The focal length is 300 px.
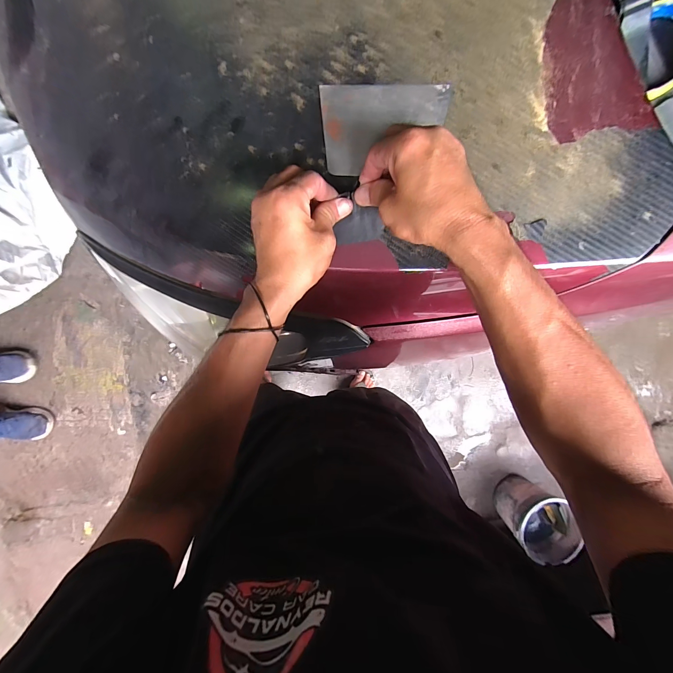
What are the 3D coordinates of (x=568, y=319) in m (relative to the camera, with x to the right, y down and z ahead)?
(0.183, -0.013, 0.239)

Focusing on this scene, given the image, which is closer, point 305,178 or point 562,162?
point 305,178

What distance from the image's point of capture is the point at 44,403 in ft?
4.109

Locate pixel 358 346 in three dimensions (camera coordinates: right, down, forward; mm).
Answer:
(32, 16, 455)

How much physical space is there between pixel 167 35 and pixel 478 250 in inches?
17.85

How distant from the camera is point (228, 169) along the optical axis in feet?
1.216

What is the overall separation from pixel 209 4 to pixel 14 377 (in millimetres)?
1507

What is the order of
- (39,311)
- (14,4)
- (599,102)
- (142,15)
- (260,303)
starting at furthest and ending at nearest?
(39,311), (14,4), (142,15), (599,102), (260,303)

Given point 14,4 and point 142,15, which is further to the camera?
point 14,4

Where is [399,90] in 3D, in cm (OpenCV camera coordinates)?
(7.0, -27.1, 33.6)

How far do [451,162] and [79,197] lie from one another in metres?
0.510

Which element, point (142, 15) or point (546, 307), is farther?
point (142, 15)

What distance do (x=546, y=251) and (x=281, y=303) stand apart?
0.969 feet

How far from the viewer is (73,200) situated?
45.5 cm

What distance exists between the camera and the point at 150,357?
126.2 cm

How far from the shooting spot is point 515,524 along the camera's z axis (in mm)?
1218

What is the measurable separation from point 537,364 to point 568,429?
0.184 feet

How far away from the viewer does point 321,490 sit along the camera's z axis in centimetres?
29.1

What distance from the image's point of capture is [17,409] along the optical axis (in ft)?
4.116

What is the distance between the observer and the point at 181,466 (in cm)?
27.4

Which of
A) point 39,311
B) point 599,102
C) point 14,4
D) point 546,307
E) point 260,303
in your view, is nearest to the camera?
point 546,307

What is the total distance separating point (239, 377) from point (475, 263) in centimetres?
22.9

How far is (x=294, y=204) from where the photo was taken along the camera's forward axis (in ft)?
0.912
